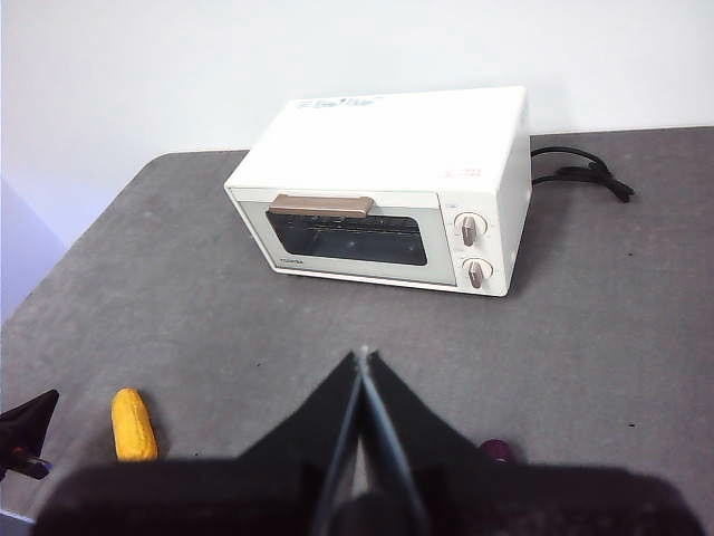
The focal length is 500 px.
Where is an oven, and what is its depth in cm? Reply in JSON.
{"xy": [379, 156], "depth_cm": 61.7}
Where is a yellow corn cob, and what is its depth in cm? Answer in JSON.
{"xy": [134, 424], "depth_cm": 64.6}
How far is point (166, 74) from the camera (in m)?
1.03
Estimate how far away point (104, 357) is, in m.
0.79
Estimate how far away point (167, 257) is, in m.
0.93
